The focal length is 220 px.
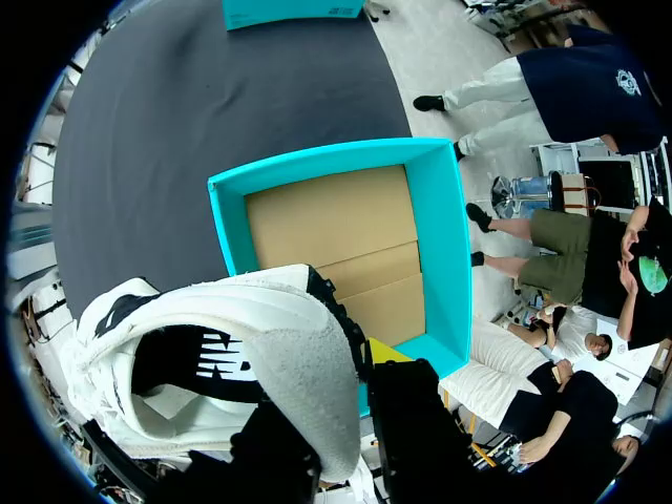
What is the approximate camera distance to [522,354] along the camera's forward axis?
61.6 centimetres

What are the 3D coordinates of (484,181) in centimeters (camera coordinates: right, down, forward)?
(101.7, -59.6, 141.0)

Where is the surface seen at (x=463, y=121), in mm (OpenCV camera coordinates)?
(830, -1026, 1265)

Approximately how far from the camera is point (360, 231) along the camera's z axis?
37.0 centimetres

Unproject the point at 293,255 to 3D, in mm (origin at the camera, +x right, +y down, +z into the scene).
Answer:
(-95, -4, 346)

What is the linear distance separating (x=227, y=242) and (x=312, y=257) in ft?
0.563

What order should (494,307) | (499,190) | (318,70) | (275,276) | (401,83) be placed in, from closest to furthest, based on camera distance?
1. (275,276)
2. (318,70)
3. (401,83)
4. (499,190)
5. (494,307)

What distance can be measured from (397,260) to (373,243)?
5.9 centimetres

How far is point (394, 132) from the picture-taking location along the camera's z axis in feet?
1.183

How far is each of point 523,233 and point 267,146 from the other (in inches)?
53.23

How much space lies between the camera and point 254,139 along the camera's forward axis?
29.6 centimetres

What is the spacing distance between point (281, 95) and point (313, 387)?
41.3 cm

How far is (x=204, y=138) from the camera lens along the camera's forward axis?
268 millimetres

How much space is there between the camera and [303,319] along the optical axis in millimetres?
76

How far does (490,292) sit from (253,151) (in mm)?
1926

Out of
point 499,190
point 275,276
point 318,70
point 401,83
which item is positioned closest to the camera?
point 275,276

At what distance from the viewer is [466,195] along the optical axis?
1.381 m

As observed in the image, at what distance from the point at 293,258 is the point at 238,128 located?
243 mm

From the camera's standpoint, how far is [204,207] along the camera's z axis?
0.293 m

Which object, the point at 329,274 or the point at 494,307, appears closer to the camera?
the point at 329,274

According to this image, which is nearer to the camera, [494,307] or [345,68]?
[345,68]

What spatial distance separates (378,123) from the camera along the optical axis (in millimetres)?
349

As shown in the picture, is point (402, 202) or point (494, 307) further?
point (494, 307)
